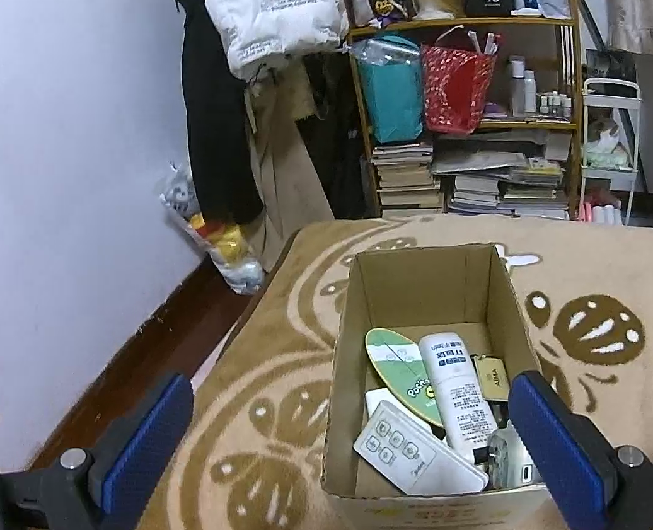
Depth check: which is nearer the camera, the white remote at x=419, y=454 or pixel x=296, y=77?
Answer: The white remote at x=419, y=454, by the look of it.
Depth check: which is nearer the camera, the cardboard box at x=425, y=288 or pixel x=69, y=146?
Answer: The cardboard box at x=425, y=288, by the look of it.
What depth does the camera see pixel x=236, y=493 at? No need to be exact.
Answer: The depth is 32 cm.
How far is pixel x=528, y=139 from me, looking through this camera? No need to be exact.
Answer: 108 cm from the camera.
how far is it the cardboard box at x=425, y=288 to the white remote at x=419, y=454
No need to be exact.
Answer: Close to 19 cm.
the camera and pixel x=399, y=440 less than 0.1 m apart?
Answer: no
